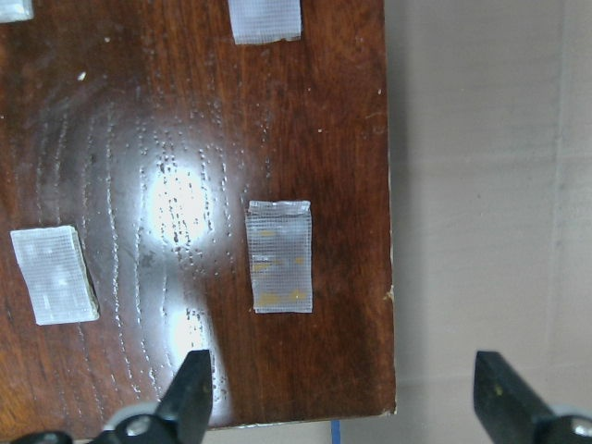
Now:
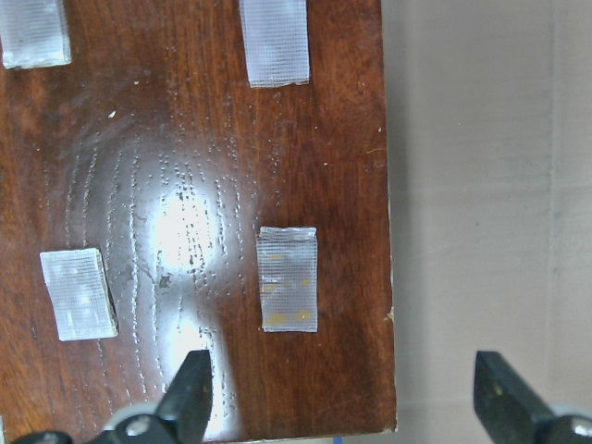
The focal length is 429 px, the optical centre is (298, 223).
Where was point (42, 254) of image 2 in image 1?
[12, 233]
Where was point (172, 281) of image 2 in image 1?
[155, 260]
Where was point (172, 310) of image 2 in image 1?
[156, 291]
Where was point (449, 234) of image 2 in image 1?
[449, 207]
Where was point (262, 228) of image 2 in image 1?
[251, 202]
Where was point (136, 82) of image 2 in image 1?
[107, 40]
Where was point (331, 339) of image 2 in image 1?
[327, 319]
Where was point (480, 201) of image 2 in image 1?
[482, 172]
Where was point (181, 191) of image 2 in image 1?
[162, 163]
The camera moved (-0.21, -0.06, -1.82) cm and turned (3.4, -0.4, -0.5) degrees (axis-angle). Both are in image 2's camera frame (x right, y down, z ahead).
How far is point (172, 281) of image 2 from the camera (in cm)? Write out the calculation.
In image 1: (155, 260)
Lens distortion: small
Without the rotation = (155, 260) rotated by (-3.4, 0.4, 0.5) degrees = (157, 284)
Parallax in x = 157 - 172 = -15 px
Pixels from centre = 157 - 298 = -141 px
Depth = (focal length · move right - pixels from centre · move ahead) / parallax = (429 · (-0.21) - (-141) · (-1.82)) / (-15) = (-90.09 - 256.62) / (-15) = -346.71 / (-15) = 23.1 cm
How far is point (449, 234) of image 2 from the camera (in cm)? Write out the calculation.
In image 1: (449, 207)
Lens distortion: small
Without the rotation = (449, 207) rotated by (-3.4, 0.4, 0.5) degrees = (452, 234)
Parallax in x = 452 - 449 = 3 px, too small to triangulate
Depth by eye ≈ 45.1 cm
